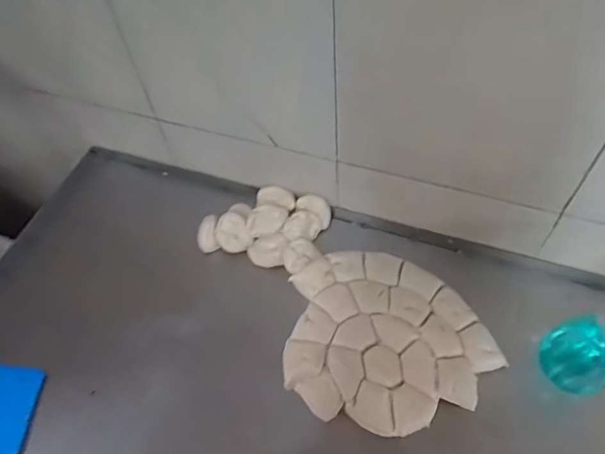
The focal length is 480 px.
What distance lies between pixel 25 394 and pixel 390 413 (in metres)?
0.486

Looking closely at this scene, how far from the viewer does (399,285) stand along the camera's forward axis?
27.37 inches

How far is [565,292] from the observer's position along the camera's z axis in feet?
2.239

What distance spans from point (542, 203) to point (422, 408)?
11.74 inches

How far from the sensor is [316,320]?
66.6cm

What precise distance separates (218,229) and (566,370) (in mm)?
512

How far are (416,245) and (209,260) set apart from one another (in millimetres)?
329

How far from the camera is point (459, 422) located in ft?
1.934

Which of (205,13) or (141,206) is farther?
(141,206)

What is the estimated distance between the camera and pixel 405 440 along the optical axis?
583mm

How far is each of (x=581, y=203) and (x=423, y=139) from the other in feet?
0.665

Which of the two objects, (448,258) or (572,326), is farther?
(448,258)

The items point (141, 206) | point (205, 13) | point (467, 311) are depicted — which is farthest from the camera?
point (141, 206)

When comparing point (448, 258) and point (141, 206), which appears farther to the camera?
point (141, 206)

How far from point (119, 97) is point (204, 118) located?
351mm

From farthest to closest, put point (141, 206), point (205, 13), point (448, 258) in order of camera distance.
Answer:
point (141, 206), point (448, 258), point (205, 13)

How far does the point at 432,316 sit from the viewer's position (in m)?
0.659

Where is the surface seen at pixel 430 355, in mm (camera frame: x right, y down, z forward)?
(167, 167, 626)

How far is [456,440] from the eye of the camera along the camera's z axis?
1.899 ft

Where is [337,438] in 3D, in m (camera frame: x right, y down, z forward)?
(0.043, 0.263, 0.600)

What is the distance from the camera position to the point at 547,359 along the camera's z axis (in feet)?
1.989

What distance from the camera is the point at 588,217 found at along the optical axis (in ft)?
1.914

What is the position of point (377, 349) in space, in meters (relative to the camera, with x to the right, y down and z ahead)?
(0.100, 0.163, 0.641)
